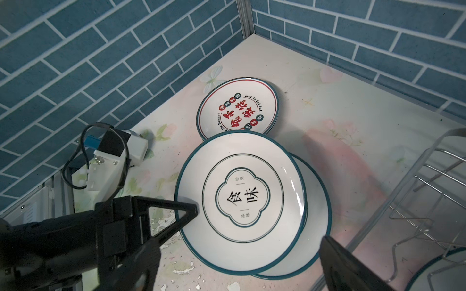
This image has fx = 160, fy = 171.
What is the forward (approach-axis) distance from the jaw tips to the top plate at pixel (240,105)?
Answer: The approach depth from the fingertips to the top plate at pixel (240,105) is about 36.1 centimeters.
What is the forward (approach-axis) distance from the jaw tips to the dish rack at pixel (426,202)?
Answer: The approach depth from the fingertips to the dish rack at pixel (426,202) is about 12.6 centimeters.
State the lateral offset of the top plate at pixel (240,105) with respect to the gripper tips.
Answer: The left/right gap between the gripper fingers and the top plate at pixel (240,105) measures 1.4 centimeters right.
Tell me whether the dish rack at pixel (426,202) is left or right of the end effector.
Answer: Relative to the end effector, the dish rack at pixel (426,202) falls on the right.
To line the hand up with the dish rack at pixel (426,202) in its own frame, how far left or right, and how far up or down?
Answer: In the tool frame, pointing the fingers straight at the dish rack at pixel (426,202) calls for a shift of 29.1 centimeters right and 8.8 centimeters down.
